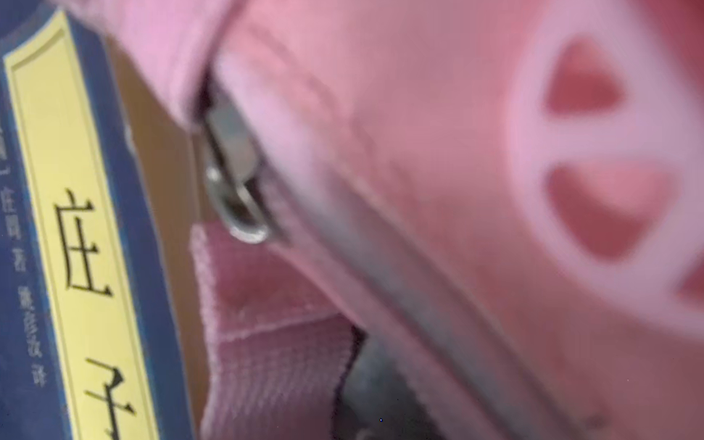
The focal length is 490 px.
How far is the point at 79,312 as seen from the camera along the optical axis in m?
0.08

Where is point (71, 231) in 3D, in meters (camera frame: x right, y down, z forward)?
(-0.051, 0.002, 0.081)

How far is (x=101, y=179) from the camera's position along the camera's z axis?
7.7 cm

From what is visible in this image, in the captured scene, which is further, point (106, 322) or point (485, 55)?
point (106, 322)

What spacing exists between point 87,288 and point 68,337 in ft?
0.04

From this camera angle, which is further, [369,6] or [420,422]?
[420,422]

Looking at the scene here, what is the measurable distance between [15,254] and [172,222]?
0.149ft

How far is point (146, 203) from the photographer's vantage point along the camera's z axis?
73mm

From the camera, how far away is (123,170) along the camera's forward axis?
0.245 feet

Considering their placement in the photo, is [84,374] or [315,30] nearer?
[315,30]

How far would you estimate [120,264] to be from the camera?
0.251 feet

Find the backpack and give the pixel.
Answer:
(604, 299)

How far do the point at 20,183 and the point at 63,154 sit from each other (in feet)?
0.05

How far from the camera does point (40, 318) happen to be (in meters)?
0.09

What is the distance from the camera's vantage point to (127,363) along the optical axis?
0.08 metres

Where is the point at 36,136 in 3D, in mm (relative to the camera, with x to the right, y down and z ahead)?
(-59, -15, 83)

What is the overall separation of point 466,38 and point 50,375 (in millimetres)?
92

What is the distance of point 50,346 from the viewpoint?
8.6cm
